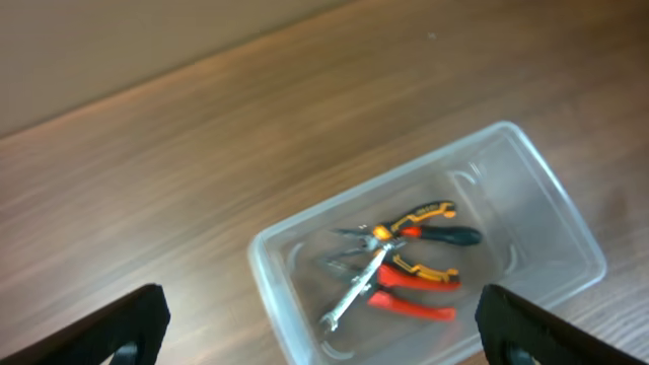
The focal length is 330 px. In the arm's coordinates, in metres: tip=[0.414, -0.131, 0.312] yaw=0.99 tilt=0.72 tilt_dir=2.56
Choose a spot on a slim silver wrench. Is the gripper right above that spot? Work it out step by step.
Slim silver wrench: pixel (332, 315)
Spot straight below the gripper: (324, 280)
Gap right in the image: about 0.009 m
Gap up in the image: about -0.042 m
Image right, in the arm's axes = (cos(yaw), sin(yaw)) = (cos(0.99), sin(0.99)) = (0.549, 0.836)
Image up, in the arm's axes = (-sin(yaw), cos(yaw)) = (-0.836, 0.549)
Move = gap right * image right + gap up * image up = 0.009 * (0.549, 0.836) + (-0.042) * (-0.836, 0.549) = (0.040, -0.016) m
Goal = tip + move = (0.414, -0.131) + (0.040, -0.016) = (0.454, -0.147) m
Distance to move = sqrt(0.040^2 + (-0.016)^2) = 0.043 m
Lined up (within 0.02 m)? 0.043 >= 0.02, so no
